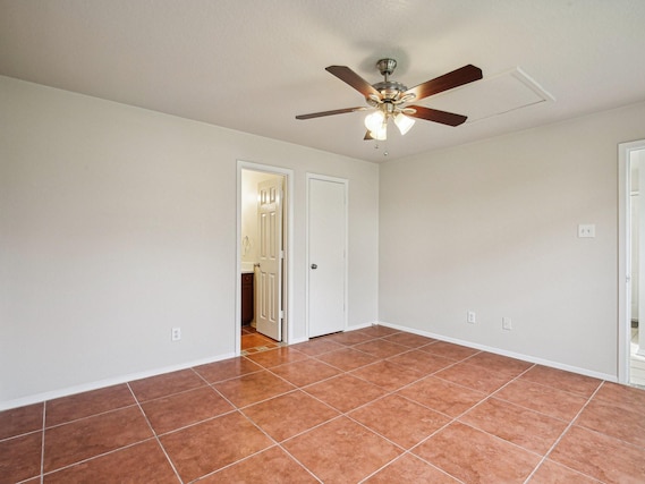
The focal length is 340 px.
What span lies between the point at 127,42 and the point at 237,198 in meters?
1.78

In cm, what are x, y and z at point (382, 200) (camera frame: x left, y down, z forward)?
(-91, -63, 508)

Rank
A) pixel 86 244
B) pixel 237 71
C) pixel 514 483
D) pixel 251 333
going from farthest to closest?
pixel 251 333 → pixel 86 244 → pixel 237 71 → pixel 514 483

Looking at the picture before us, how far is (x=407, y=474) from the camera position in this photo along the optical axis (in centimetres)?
182

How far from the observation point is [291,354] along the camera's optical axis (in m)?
3.79

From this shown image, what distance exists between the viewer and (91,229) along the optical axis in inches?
112

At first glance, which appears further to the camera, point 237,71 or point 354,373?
point 354,373

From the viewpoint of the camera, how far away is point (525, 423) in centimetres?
233

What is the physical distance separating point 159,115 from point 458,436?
357cm

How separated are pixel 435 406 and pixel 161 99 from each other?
3.33 metres

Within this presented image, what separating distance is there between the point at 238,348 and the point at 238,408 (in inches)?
47.3

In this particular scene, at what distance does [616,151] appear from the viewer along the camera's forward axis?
2.99m

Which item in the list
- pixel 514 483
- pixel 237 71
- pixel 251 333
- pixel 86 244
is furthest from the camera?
pixel 251 333

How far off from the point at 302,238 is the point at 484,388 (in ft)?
8.24

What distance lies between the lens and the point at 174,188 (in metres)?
3.26

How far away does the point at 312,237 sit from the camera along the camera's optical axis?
14.4 ft

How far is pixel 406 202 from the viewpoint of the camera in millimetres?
4751

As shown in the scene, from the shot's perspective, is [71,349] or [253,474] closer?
[253,474]

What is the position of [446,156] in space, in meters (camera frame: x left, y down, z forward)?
(-1.57, -1.08, 4.28)

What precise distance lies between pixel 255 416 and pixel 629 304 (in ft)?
10.9

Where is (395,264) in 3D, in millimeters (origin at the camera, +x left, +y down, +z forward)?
(-1052, 327, 4886)

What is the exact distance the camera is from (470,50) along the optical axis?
6.83 ft
